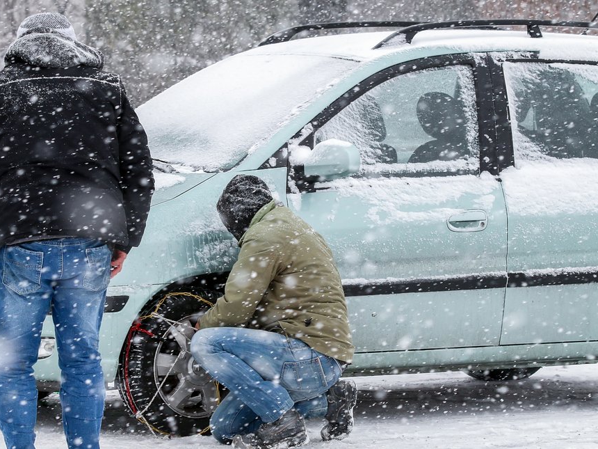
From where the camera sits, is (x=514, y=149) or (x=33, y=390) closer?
(x=33, y=390)

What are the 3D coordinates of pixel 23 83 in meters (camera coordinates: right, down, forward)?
(-0.93, -0.48, 7.55)

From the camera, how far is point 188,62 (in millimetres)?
31081

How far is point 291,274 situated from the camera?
8.94 m

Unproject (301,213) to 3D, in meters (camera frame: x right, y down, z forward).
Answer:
(0.01, -0.05, 9.58)

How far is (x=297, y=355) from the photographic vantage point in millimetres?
9032

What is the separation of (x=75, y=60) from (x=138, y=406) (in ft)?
6.96

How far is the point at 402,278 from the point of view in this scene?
32.1 ft

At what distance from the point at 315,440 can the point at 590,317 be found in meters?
1.64

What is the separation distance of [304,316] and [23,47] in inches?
78.3

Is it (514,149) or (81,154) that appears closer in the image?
(81,154)

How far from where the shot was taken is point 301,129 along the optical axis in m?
9.75

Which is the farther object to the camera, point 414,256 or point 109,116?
point 414,256

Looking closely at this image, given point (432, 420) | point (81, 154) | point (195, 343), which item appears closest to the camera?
point (81, 154)

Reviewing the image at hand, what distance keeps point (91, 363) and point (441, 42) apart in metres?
3.44

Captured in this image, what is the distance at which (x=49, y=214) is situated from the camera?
7407 millimetres

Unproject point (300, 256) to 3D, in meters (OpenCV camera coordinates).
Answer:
(0.01, 0.13, 8.89)

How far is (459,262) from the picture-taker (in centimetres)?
998

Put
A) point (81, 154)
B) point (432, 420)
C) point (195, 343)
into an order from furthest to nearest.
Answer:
point (432, 420)
point (195, 343)
point (81, 154)

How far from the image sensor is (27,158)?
24.4 ft

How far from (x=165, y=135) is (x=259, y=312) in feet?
5.91

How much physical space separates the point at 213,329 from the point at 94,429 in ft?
4.43

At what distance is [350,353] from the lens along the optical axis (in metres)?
9.13
